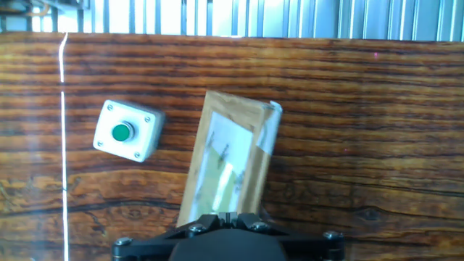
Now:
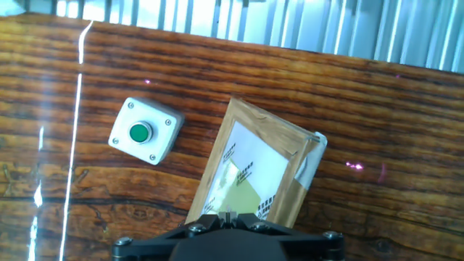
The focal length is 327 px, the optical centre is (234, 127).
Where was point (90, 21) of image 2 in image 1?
[65, 33]
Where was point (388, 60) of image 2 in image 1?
[350, 37]
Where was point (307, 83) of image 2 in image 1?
[276, 68]
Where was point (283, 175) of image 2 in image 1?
[249, 147]
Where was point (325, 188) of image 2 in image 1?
[307, 165]
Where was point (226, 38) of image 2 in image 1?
[195, 34]
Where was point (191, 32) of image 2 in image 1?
[162, 33]
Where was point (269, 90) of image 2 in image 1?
[242, 79]
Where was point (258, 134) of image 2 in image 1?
[229, 117]
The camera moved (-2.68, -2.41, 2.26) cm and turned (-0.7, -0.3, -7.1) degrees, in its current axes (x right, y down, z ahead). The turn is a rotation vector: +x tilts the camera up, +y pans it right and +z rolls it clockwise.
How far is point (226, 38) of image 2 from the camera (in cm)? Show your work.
In image 1: (195, 34)
Lens distortion: small
With the camera's turn undone = (195, 34) rotated by (0.7, 0.3, 7.1) degrees = (209, 26)
Disparity in x = 209 − 226 = -17 px
Pixels from centre = 209 − 234 = -25 px
Depth = (focal length × move right − pixels from centre × move ahead) ÷ disparity = (327 × (-2.68) − (-25) × 2.26) ÷ (-17) = (-876.36 − (-56.5)) ÷ (-17) = -819.86 ÷ (-17) = 48.2 cm
